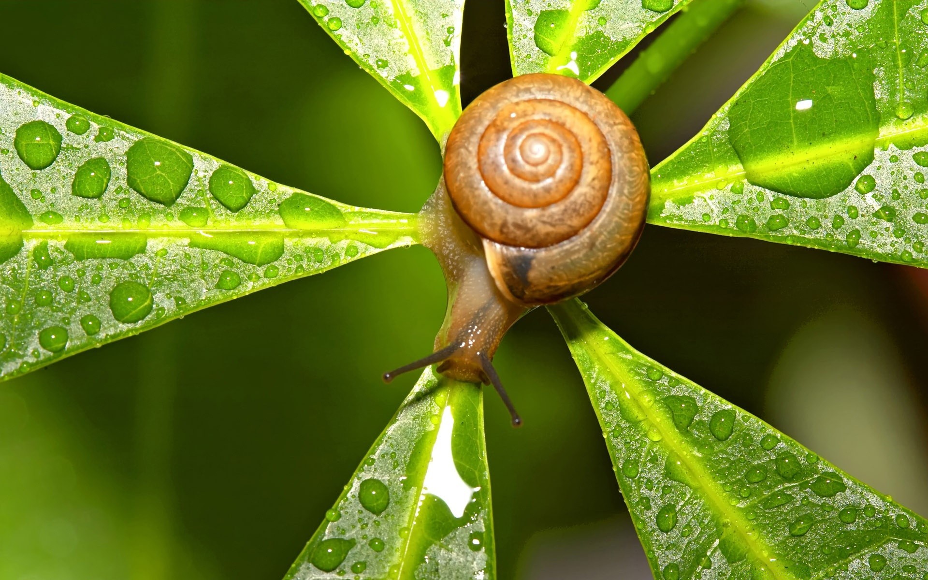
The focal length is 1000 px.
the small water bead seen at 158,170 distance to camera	7 cm
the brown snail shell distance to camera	8 cm
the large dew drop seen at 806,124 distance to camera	7 cm
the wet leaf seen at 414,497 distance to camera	7 cm
